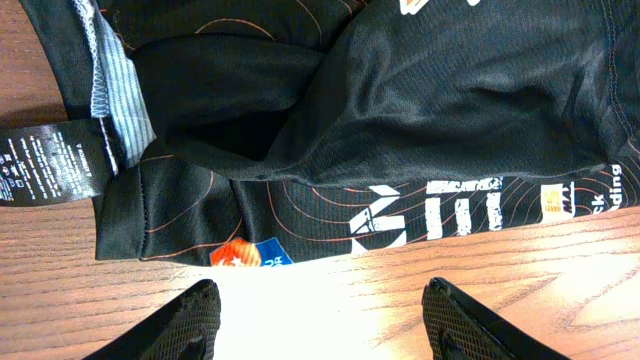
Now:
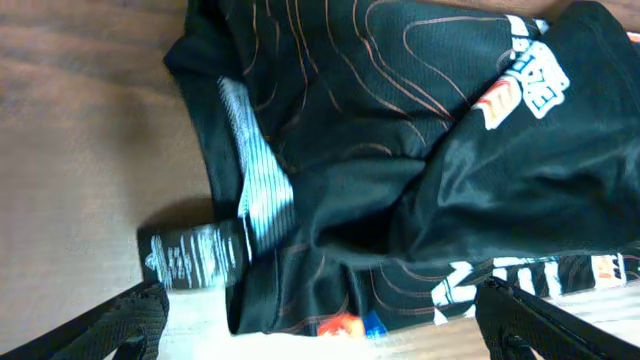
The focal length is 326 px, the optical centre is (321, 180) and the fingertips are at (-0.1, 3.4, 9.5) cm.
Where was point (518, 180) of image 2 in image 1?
[451, 90]
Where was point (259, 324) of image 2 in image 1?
[125, 248]
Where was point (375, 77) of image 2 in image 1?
out of view
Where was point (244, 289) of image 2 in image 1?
[105, 205]
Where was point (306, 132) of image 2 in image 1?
[151, 1]
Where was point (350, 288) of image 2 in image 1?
[241, 209]
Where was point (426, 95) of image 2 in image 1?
out of view
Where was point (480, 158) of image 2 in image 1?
[400, 56]
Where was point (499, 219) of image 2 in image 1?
[427, 136]
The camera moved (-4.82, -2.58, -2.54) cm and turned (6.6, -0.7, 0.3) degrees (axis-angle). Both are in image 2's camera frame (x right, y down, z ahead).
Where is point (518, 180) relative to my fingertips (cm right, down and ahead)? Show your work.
Same point in image 1: (451, 90)
Lens distortion: small
With the camera's turn undone = (451, 90) rotated by (-6.6, 0.7, -0.3) degrees = (452, 128)
Disparity in x = 452 - 518 = -66 px
Pixels from centre = 452 - 321 = 131 px
Depth = (focal length × move right - pixels from centre × move ahead) / disparity = (326 × (-4.82) - 131 × (-2.54)) / (-66) = (-1571.32 - (-332.74)) / (-66) = -1238.58 / (-66) = 18.8 cm
Right of the camera = (x - centre x) × depth / focal length = (518 - 321) × 18.8 / 326 = 11.4 cm
Down from the camera = (y - centre y) × depth / focal length = (180 - 180) × 18.8 / 326 = 0.0 cm
Offset = (right, down, depth) - fingertips = (11.4, 0.0, 18.8) - (-0.1, 3.4, 9.5) = (11.5, -3.4, 9.3) cm
Would the fingertips close on that exact spot? no
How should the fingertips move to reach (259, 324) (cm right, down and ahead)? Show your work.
Same point in image 1: (125, 248)
Lens distortion: small
With the camera's turn undone = (125, 248) rotated by (-6.6, 0.7, -0.3) degrees = (125, 289)
Disparity in x = 125 - 259 = -134 px
Pixels from centre = 125 - 321 = -196 px
Depth = (focal length × move right - pixels from centre × move ahead) / disparity = (326 × (-4.82) - (-196) × (-2.54)) / (-134) = (-1571.32 - 497.84) / (-134) = -2069.16 / (-134) = 15.4 cm
Right of the camera = (x - centre x) × depth / focal length = (259 - 321) × 15.4 / 326 = -2.9 cm
Down from the camera = (y - centre y) × depth / focal length = (324 - 180) × 15.4 / 326 = 6.8 cm
Offset = (right, down, depth) - fingertips = (-2.9, 6.8, 15.4) - (-0.1, 3.4, 9.5) = (-2.8, 3.4, 5.9) cm
Would the fingertips close on that exact spot? no
